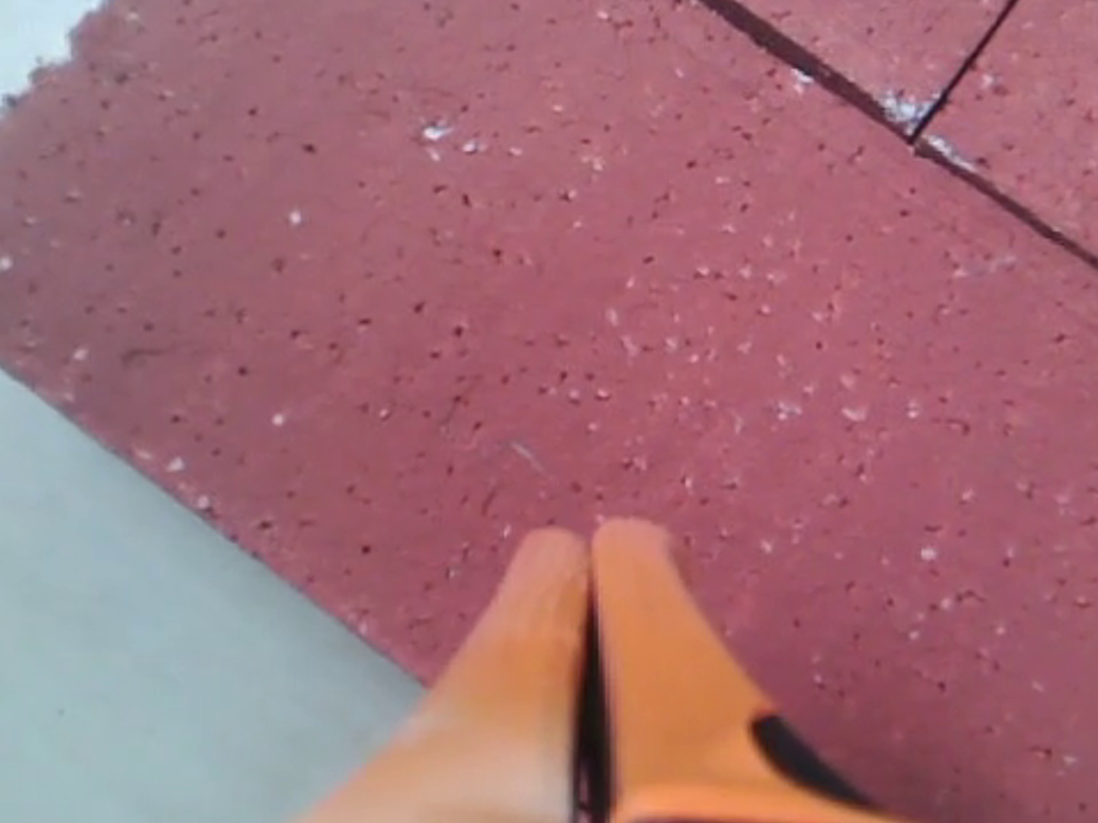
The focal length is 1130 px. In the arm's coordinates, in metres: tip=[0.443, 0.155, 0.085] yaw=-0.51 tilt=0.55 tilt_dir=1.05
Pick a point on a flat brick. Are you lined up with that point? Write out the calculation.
Flat brick: at (562, 269)
Spot straight below the gripper: (590, 585)
Error right in the picture ≈ -0.005 m
Error up in the picture ≈ 0.051 m
Picture right, in the arm's axes = (cos(yaw), sin(yaw)) = (cos(-0.51), sin(-0.51)) = (0.873, -0.488)
Picture up, in the arm's axes = (-sin(yaw), cos(yaw)) = (0.488, 0.873)
Move = error right × picture right + error up × picture up = -0.005 × (0.873, -0.488) + 0.051 × (0.488, 0.873) = (0.021, 0.047) m
Target = tip + move = (0.443, 0.155) + (0.021, 0.047) = (0.464, 0.202) m
Distance to move = √(0.021² + 0.047²) = 0.051 m
Lined up (within 0.02 m)? 0.051 ≥ 0.02, so no
